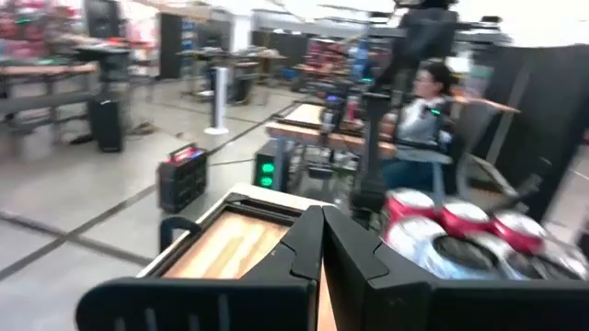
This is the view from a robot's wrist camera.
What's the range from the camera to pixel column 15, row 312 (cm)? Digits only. 144.1
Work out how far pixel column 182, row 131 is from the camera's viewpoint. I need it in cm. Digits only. 427.3
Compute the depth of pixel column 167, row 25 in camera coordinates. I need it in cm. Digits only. 494.6
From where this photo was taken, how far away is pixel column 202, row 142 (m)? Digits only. 3.951
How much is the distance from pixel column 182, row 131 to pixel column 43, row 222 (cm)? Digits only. 237.7
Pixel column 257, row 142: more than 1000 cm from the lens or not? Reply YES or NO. NO
